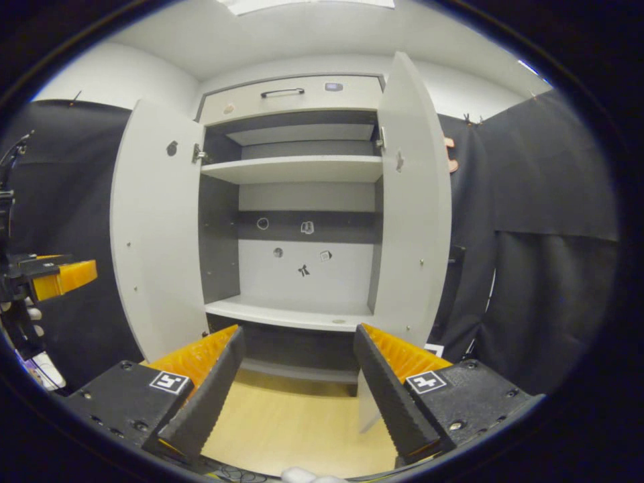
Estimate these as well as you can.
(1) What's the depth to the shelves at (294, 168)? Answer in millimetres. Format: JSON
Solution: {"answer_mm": 505}
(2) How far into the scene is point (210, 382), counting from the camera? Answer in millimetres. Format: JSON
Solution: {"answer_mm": 71}
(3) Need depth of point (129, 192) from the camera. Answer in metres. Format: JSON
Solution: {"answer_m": 0.273}
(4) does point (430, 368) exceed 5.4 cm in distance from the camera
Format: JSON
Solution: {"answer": true}
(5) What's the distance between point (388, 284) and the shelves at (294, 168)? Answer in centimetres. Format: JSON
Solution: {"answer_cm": 37.4}
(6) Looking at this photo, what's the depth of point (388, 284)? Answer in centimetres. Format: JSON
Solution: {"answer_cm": 39.5}
